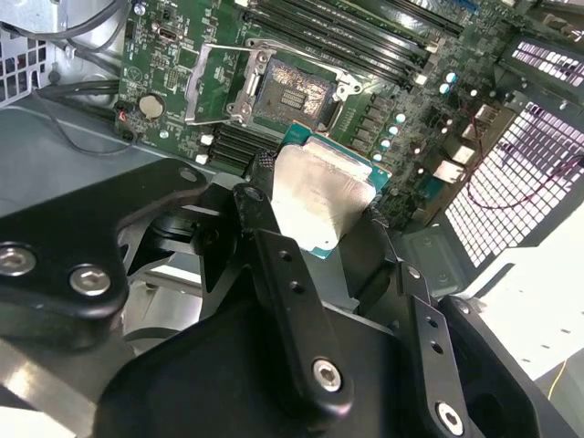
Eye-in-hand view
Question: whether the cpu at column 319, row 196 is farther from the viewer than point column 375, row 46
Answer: No

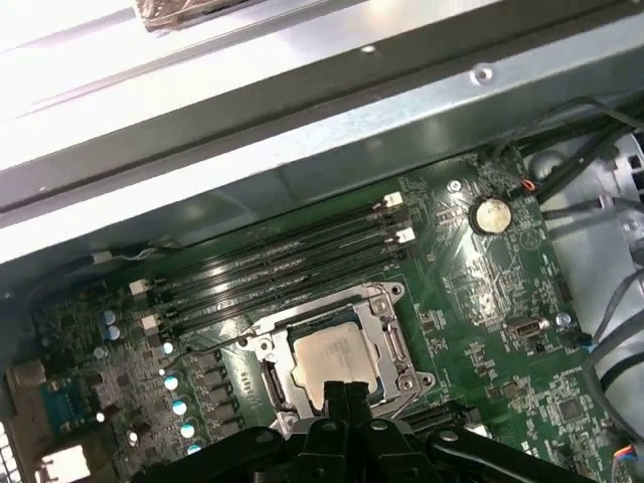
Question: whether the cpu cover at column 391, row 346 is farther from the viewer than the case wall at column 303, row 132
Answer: Yes

